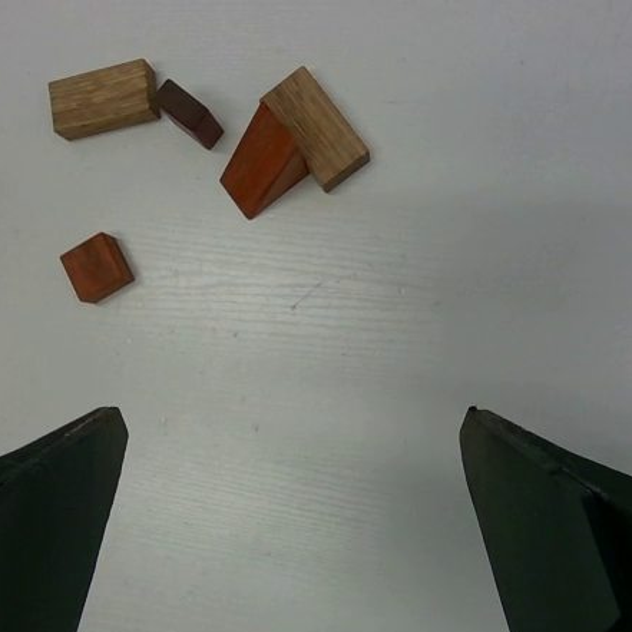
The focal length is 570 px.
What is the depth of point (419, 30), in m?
0.294
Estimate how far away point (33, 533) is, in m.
0.100
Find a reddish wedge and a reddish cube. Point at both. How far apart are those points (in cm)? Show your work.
Reddish wedge: at (261, 162), depth ≈ 28.2 cm
Reddish cube: at (96, 267), depth ≈ 30.6 cm
Difference across the image ≈ 10.3 cm
Depth difference = 30.6 − 28.2 = 2.4 cm
Straight-line distance = √(difference across the image² + depth difference²) = √(10.3² + 2.4²) = 10.6 cm
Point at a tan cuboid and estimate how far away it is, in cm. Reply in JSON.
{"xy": [102, 98], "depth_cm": 30.8}
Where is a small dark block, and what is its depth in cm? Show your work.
Position in the image: (188, 113)
Edge pixels: (158, 89), (219, 138)
Span in pixels = √((219 − 158)² + (138 − 89)²) = 78 px
Actual span ≈ 3.9 cm
Distance from the camera = focal length × actual span ÷ span in pixels = 570 × 3.9 ÷ 78 = 28.5 cm
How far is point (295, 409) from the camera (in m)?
0.300
